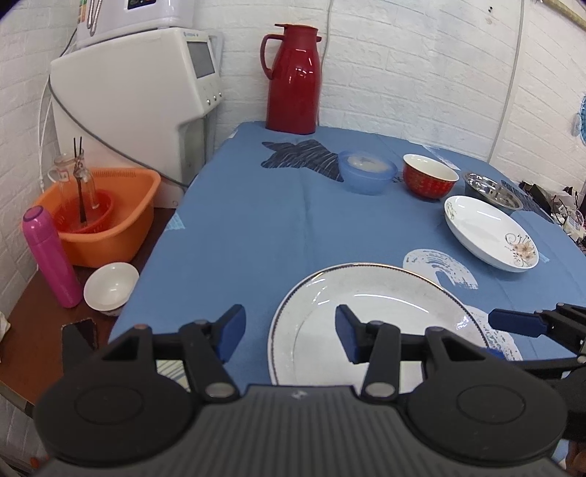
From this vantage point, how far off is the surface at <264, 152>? Close to 53 centimeters.
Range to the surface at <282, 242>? The surface at <282, 242> sits about 31 centimeters away.
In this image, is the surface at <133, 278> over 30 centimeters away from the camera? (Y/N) Y
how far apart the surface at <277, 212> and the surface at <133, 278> roughly 29 centimeters
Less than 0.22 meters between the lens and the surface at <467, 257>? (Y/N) N
